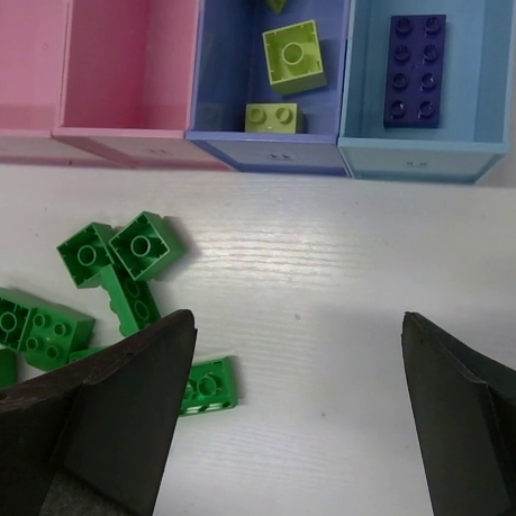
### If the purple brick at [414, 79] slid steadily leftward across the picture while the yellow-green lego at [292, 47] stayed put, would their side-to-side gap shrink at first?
yes

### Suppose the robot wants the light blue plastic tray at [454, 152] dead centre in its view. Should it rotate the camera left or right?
right

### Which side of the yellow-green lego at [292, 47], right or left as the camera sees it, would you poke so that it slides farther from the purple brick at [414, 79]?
right

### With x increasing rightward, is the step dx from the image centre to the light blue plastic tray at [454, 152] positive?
yes

